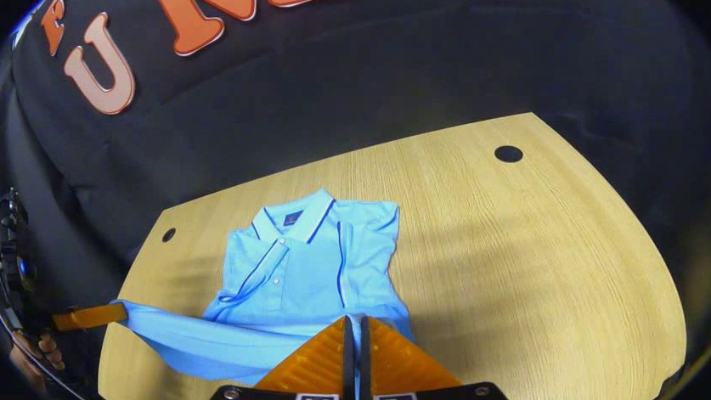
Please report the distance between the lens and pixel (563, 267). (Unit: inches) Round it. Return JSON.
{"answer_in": 10}
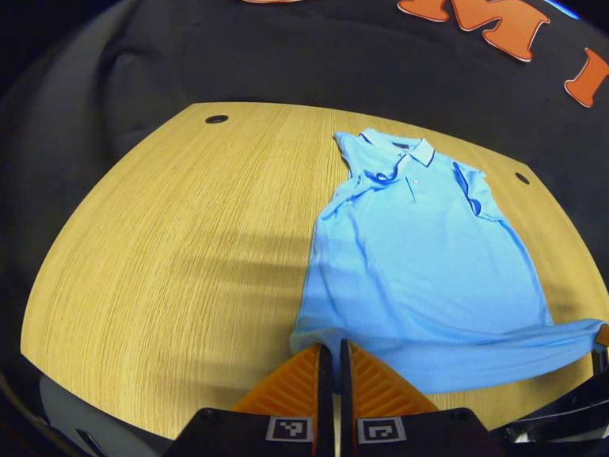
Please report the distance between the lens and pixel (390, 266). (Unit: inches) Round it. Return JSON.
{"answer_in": 11}
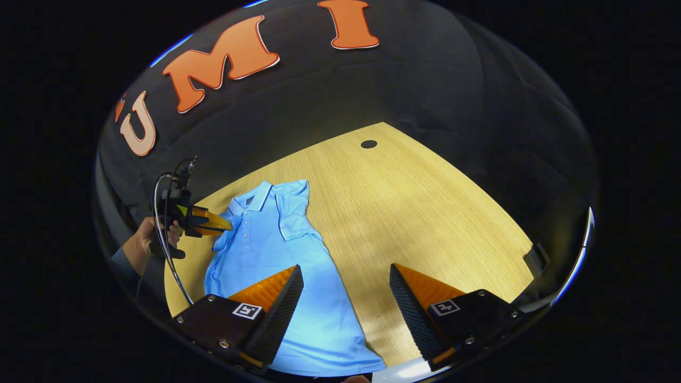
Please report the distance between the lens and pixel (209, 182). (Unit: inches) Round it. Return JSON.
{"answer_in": 21}
